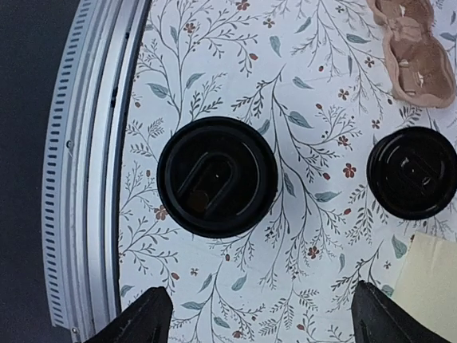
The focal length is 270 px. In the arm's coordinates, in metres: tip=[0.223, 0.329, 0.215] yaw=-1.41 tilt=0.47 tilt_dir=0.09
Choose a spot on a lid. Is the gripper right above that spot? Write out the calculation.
Lid: pixel (413, 163)
Spot straight below the gripper: (251, 213)
Error right in the picture ≈ 0.158 m
Error up in the picture ≈ 0.051 m
Picture right, in the arm's axes = (cos(yaw), sin(yaw)) = (cos(-1.41), sin(-1.41)) = (0.160, -0.987)
Picture up, in the arm's axes = (-sin(yaw), cos(yaw)) = (0.987, 0.160)
Move = error right × picture right + error up × picture up = 0.158 × (0.160, -0.987) + 0.051 × (0.987, 0.160) = (0.076, -0.148) m
Target = tip + move = (0.223, 0.329) + (0.076, -0.148) = (0.299, 0.181) m
Distance to move = √(0.076² + (-0.148)²) = 0.166 m
Lined up (within 0.02 m)? 0.166 ≥ 0.02, so no
